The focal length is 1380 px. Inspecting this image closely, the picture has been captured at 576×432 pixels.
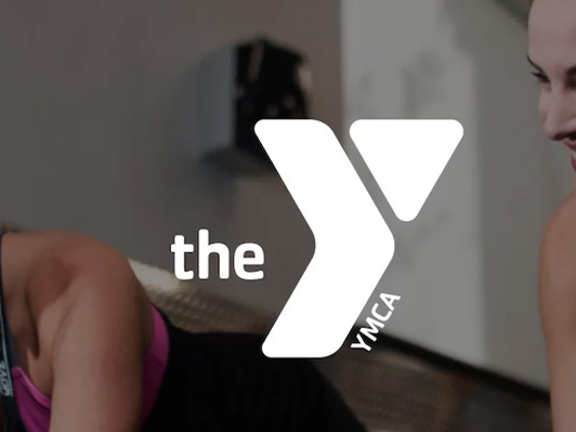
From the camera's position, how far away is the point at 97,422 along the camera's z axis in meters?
0.97

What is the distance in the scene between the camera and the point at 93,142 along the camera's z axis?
8.51 feet

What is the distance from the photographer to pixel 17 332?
1074mm

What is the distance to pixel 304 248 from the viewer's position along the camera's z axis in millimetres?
1642

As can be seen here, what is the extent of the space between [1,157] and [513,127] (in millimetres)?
937

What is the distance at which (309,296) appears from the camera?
5.58 feet

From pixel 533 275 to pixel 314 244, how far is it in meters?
1.61

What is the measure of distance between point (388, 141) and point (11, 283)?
34.3 inches

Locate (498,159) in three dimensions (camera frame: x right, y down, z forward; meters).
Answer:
(0.39, -0.10, 2.56)

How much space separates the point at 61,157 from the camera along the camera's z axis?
251cm

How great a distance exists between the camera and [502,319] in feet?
10.8

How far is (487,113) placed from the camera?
2537 millimetres

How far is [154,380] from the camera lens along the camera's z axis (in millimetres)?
1251

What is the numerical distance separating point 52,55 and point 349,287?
1.05 meters

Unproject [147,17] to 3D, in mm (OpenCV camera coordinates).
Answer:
(-281, -397, 2778)

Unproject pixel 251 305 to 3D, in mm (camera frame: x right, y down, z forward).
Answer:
(-57, 142, 2172)

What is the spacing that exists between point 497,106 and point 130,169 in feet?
2.35
